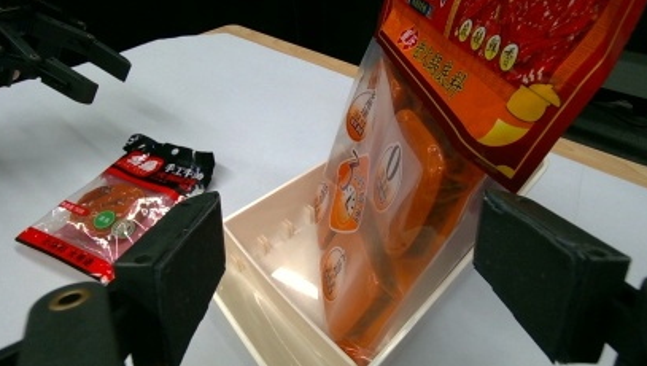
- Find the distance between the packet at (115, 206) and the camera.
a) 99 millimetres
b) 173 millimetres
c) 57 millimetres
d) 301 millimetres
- d)
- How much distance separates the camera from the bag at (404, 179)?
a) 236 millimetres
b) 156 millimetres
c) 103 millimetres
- b)
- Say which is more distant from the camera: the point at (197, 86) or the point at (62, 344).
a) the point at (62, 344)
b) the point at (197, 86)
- b)
